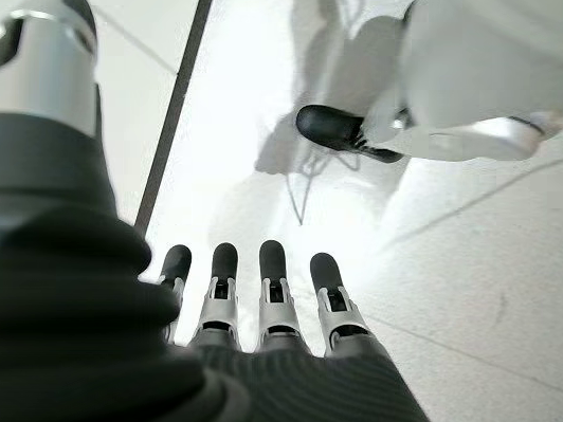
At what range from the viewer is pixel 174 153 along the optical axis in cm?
60.5

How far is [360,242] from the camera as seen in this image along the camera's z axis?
24.15 inches

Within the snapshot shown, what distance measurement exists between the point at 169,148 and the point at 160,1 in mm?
248

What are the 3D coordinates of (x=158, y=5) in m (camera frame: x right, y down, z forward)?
(-0.172, -0.289, 0.417)

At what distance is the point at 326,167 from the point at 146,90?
34.2 cm

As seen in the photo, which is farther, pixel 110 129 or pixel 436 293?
pixel 436 293

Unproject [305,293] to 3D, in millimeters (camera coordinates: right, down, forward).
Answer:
(44, 161, 623)

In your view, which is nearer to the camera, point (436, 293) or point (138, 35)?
point (138, 35)

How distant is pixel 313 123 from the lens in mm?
547

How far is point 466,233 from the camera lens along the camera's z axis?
1.990ft

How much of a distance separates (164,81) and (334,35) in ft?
1.045

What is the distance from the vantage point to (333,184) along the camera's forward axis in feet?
1.996

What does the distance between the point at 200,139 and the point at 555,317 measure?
70.7cm

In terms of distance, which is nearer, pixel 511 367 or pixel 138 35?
pixel 138 35

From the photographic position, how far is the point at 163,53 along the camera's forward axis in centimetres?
46.3

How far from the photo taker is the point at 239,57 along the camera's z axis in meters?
0.597

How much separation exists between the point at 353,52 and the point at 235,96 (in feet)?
0.741

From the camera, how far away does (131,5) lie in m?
0.367

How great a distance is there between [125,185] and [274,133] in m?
0.292

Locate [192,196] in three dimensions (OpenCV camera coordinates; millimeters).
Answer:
(-182, -30, 615)

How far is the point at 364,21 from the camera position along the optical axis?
58.1 centimetres
